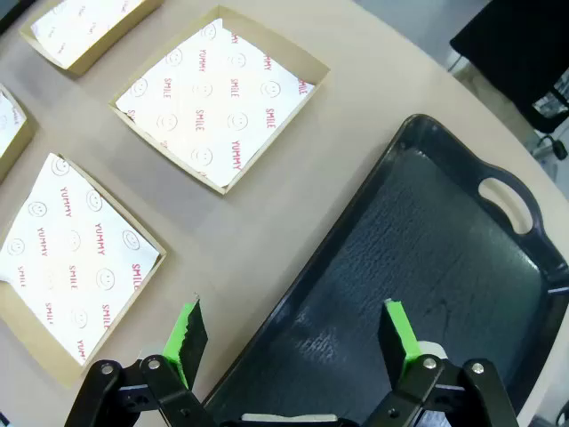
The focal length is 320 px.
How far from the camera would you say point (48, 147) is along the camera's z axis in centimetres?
24.1

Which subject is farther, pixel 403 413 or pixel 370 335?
pixel 370 335

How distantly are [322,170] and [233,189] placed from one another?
0.249 ft

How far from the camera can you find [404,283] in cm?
25.7

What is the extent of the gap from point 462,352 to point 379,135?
0.719 feet

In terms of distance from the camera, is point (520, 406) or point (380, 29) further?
point (380, 29)

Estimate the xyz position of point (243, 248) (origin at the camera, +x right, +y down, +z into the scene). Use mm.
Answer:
(-33, 21, 250)

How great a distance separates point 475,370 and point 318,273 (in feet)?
0.552

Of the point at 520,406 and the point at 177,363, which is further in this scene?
the point at 520,406

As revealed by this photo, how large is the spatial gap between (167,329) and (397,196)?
22.2cm

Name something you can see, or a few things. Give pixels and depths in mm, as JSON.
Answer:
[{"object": "black tray", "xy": [427, 240], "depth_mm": 266}]

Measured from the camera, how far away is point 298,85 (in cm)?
27.8

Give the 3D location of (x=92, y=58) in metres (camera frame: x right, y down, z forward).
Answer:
(-0.191, -0.162, 0.251)

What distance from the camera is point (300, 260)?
25.4 centimetres

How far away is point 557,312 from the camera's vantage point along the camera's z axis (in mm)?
261

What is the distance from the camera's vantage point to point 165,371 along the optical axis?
0.281ft

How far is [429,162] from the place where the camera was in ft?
0.925

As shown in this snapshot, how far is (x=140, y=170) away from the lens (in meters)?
0.249
